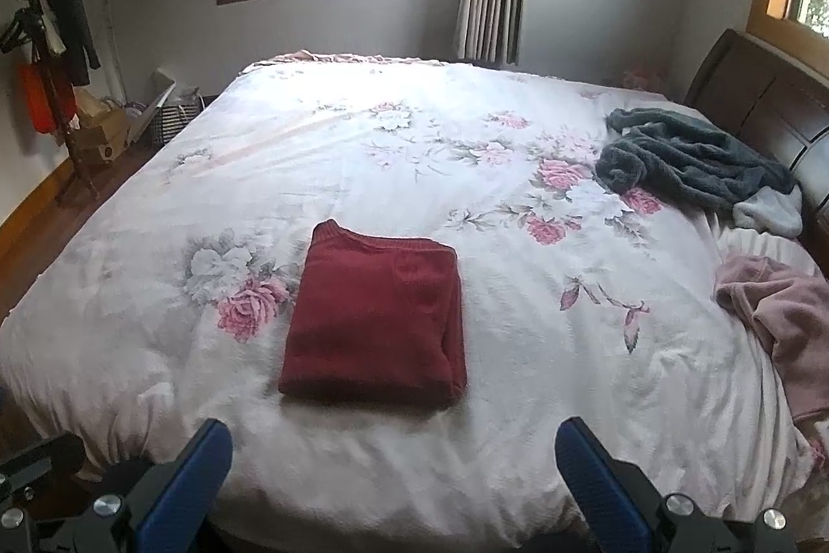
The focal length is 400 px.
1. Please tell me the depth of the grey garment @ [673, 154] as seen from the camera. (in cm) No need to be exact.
80 cm
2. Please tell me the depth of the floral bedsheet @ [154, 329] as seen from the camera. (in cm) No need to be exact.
55 cm
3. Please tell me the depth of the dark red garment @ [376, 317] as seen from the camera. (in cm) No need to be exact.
53 cm
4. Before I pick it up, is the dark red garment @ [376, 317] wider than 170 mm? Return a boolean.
True
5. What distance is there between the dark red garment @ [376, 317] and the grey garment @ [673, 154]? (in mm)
926 mm
